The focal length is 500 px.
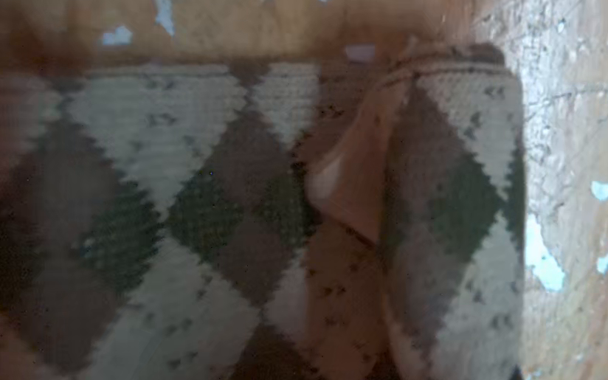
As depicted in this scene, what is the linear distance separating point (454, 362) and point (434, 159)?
29 millimetres

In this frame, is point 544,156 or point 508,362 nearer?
point 508,362

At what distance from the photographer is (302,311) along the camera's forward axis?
108mm

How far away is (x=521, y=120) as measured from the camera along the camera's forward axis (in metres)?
0.079

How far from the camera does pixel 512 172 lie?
0.252 ft

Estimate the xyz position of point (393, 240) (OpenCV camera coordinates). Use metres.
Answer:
(0.014, 0.007, 0.080)

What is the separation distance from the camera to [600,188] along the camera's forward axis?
11.0 cm

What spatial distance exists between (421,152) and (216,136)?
4.1 cm

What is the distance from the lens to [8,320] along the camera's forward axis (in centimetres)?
10.4

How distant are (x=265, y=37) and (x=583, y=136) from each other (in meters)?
0.076

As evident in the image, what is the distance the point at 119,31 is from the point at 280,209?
0.141 feet

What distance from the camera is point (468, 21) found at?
0.101m

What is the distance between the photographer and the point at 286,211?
0.104 meters

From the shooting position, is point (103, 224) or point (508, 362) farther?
point (103, 224)

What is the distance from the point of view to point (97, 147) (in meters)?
0.097

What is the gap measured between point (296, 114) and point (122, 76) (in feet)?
0.097

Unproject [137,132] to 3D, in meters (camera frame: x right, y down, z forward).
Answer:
(-0.027, -0.010, 0.097)

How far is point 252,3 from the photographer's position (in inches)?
4.00

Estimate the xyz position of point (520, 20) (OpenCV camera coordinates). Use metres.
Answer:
(0.048, -0.035, 0.101)
